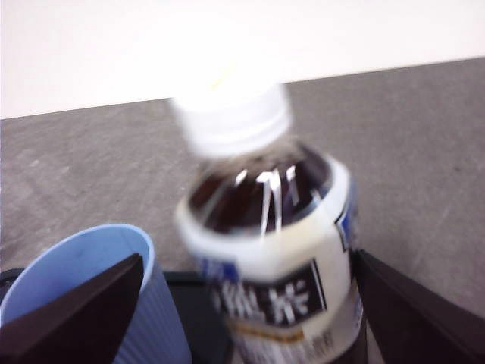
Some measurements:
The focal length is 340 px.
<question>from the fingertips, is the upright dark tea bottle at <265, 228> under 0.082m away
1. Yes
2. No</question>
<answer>1</answer>
